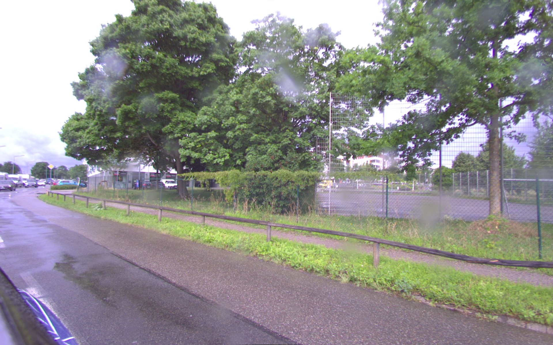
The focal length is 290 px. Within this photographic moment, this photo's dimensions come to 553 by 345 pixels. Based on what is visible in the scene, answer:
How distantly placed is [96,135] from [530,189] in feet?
81.0

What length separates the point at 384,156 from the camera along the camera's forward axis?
11.1 meters

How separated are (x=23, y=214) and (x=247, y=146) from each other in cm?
1039

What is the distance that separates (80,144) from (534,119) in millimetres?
24854

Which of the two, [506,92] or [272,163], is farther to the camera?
[272,163]

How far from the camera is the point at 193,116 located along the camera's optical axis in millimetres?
17476

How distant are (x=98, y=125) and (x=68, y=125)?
2.04 meters

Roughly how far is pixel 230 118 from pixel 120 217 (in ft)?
22.6

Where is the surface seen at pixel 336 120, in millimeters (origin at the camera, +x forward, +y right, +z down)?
(17420, 3918, -3036)

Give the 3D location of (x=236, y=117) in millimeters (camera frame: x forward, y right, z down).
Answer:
(15470, -1932, -2847)

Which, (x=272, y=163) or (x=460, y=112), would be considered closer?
(x=460, y=112)

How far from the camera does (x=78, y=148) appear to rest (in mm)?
20927

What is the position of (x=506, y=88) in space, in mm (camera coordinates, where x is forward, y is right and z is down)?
(9139, 7463, -2577)

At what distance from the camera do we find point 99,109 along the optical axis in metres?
17.8

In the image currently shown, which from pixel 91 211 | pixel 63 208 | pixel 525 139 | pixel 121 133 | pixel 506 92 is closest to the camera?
pixel 506 92

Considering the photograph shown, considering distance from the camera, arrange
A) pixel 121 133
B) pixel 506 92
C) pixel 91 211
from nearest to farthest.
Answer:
pixel 506 92 → pixel 91 211 → pixel 121 133

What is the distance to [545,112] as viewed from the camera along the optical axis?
392 inches

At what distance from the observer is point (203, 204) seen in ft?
63.9

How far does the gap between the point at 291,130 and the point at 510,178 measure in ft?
145

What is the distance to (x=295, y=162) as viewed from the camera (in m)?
13.6

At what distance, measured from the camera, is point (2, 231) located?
7.79 metres

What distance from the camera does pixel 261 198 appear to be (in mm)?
13688

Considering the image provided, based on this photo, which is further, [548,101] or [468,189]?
[468,189]
